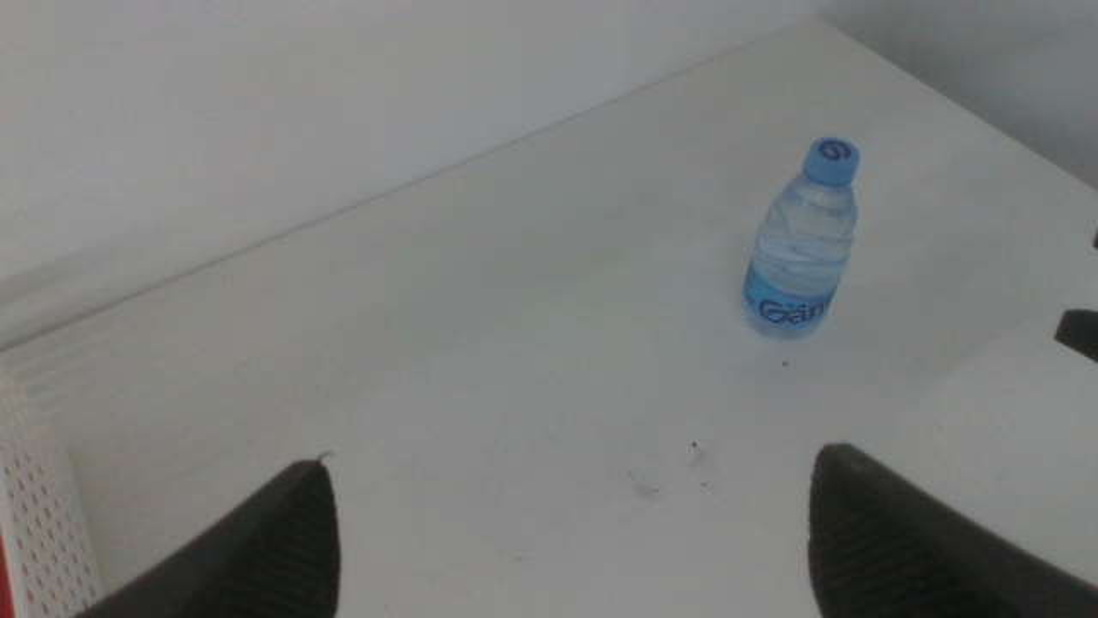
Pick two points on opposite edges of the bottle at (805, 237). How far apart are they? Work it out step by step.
Actual size ≈ 5.8 cm
Opposite edges: (762, 225), (848, 249)
Size in the image = √((848 - 762)² + (249 - 225)²) = 89 px
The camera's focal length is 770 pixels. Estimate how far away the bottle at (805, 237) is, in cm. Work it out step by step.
Depth = focal length · actual size / size in the image = 770 · 5.8 / 89 = 50.2 cm
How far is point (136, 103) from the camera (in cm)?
53.1
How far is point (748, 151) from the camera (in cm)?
72.4
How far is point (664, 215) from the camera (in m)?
0.68
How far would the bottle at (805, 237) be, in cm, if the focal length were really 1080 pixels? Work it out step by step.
Depth = focal length · actual size / size in the image = 1080 · 5.8 / 89 = 70.4 cm
